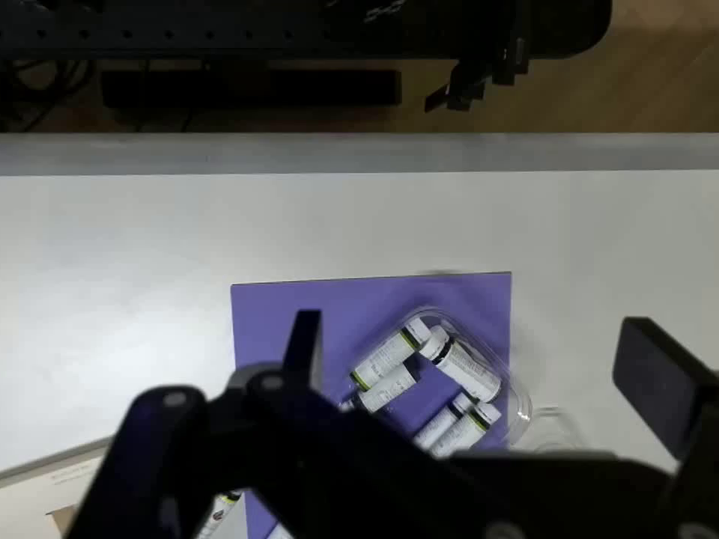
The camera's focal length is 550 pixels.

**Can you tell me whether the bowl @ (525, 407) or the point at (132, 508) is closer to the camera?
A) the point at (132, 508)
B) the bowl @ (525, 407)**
A) the point at (132, 508)

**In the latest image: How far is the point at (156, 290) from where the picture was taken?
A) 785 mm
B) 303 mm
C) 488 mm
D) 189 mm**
C) 488 mm

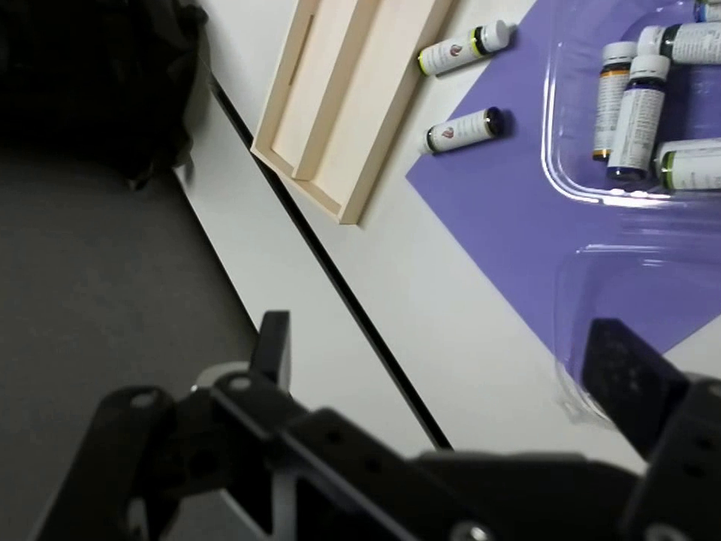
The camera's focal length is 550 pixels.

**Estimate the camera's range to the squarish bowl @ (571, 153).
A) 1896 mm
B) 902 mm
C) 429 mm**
C) 429 mm

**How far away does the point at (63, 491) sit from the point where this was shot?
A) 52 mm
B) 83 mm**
B) 83 mm

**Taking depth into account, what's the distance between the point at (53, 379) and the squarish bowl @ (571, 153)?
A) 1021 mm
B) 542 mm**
B) 542 mm

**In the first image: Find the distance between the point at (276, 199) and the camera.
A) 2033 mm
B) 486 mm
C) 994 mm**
B) 486 mm

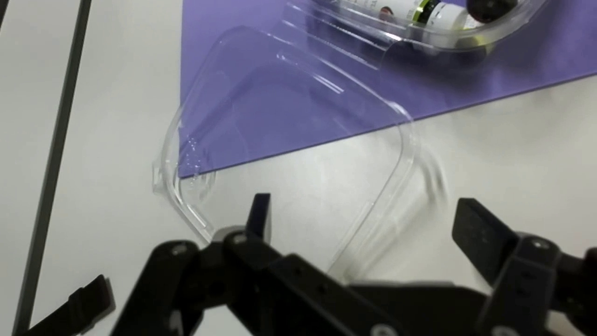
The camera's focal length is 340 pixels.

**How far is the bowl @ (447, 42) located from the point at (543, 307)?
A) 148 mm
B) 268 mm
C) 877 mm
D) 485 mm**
A) 148 mm

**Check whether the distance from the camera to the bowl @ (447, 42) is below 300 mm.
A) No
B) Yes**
B) Yes

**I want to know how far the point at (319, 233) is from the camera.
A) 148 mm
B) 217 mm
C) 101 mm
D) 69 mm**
B) 217 mm

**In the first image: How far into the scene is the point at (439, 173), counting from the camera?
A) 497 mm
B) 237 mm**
A) 497 mm

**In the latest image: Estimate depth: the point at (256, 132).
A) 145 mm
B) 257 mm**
B) 257 mm

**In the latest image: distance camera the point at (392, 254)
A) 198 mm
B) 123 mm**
A) 198 mm

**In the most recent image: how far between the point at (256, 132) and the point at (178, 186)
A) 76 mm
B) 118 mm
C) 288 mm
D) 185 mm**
A) 76 mm

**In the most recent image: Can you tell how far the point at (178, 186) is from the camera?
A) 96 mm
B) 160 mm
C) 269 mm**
C) 269 mm

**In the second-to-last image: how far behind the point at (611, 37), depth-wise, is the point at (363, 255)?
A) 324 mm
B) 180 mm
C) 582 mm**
B) 180 mm

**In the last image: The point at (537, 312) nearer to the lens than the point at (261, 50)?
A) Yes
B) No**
A) Yes

